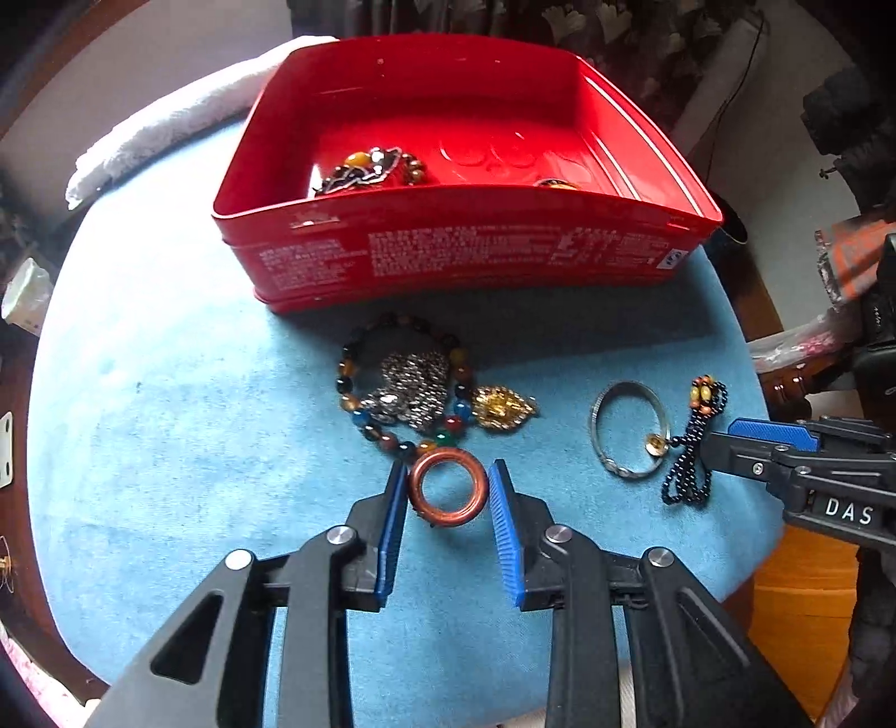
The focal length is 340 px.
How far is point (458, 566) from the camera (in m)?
0.13
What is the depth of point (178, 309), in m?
0.15
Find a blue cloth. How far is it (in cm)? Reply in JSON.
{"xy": [188, 428], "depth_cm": 13.2}
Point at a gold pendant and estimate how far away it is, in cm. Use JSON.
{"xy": [499, 407], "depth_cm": 14.6}
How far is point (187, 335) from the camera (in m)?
0.15
